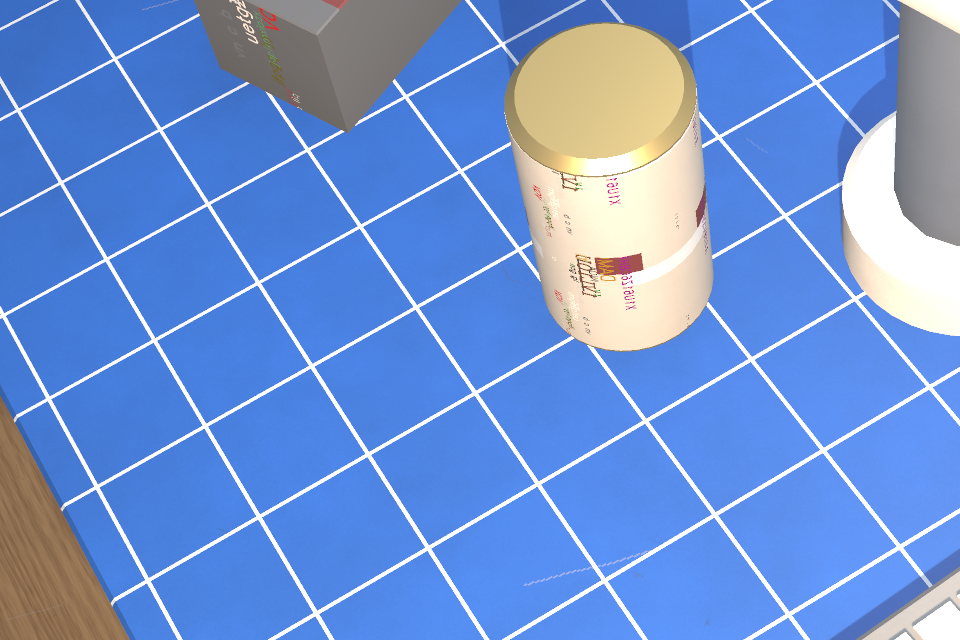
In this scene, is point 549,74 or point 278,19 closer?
point 549,74

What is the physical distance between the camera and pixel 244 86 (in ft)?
3.023

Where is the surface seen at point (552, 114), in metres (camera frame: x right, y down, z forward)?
(0.025, -0.070, 0.737)

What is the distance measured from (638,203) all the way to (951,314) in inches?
5.27

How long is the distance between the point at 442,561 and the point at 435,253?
13.5 centimetres

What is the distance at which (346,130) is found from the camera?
898 mm

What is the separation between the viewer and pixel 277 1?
2.813 feet

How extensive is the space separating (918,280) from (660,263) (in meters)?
0.095

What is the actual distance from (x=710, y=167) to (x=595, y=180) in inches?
5.84

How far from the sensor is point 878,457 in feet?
2.583

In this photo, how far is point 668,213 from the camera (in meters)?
0.756

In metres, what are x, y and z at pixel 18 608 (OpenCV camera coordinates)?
(-0.369, 0.230, 1.738)

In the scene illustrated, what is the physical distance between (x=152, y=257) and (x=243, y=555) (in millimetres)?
144

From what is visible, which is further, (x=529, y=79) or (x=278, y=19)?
(x=278, y=19)

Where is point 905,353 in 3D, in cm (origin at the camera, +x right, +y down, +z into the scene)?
(15.8, 1.2, 80.8)

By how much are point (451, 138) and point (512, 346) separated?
105mm

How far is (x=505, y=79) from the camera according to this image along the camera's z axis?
2.965 feet

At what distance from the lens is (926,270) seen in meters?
0.785

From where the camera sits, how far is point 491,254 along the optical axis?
85.8 centimetres

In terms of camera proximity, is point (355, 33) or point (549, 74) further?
point (355, 33)

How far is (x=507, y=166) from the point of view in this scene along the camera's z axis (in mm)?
880
